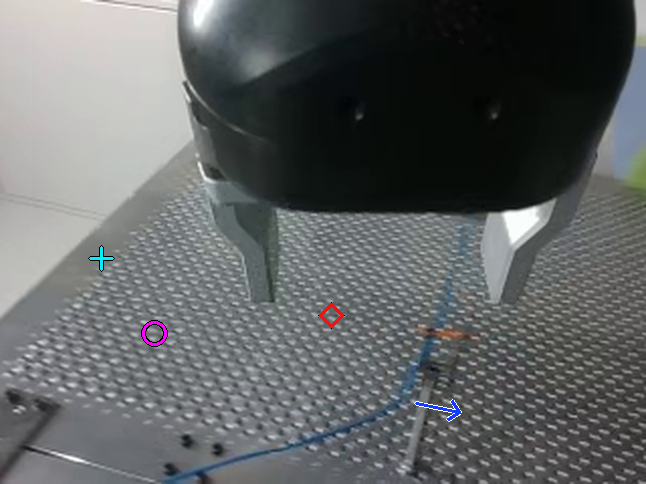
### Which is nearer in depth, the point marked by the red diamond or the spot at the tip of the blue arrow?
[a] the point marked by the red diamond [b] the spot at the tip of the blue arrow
[b] the spot at the tip of the blue arrow

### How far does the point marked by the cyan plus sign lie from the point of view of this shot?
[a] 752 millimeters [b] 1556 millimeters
[a] 752 millimeters

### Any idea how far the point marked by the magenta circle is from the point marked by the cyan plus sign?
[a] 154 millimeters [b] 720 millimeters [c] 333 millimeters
[a] 154 millimeters

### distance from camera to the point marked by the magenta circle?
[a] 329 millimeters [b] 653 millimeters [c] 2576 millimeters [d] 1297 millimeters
[b] 653 millimeters

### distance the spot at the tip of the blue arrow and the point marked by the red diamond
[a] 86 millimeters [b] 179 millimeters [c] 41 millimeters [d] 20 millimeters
[b] 179 millimeters

